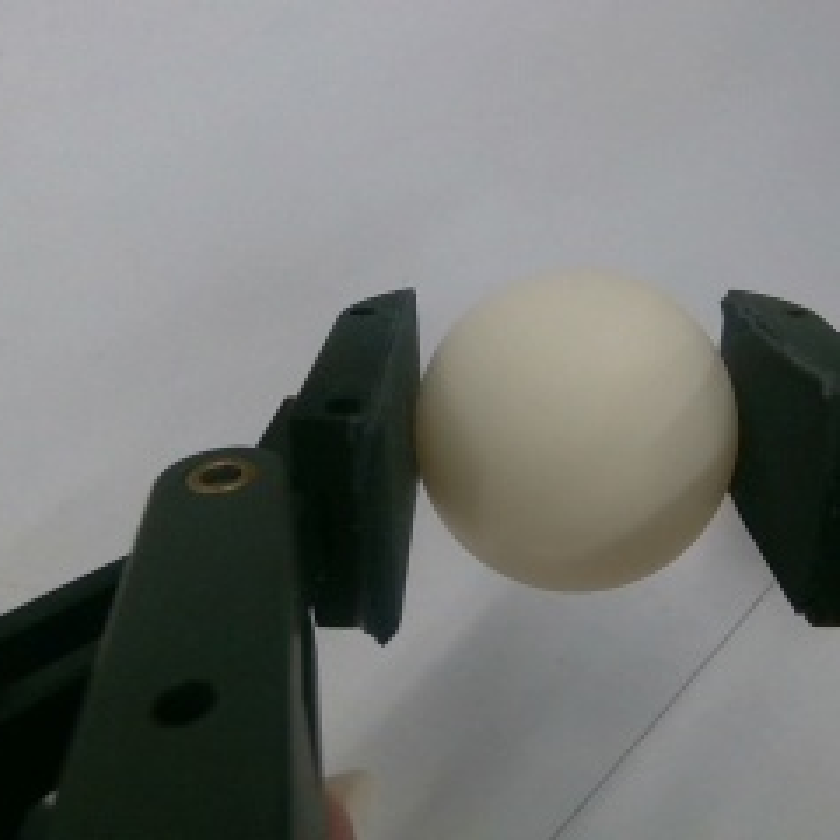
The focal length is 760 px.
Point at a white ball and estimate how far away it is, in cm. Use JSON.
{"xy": [575, 428], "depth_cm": 9.3}
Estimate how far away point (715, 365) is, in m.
0.108
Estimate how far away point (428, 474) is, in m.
0.104
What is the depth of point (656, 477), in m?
0.096
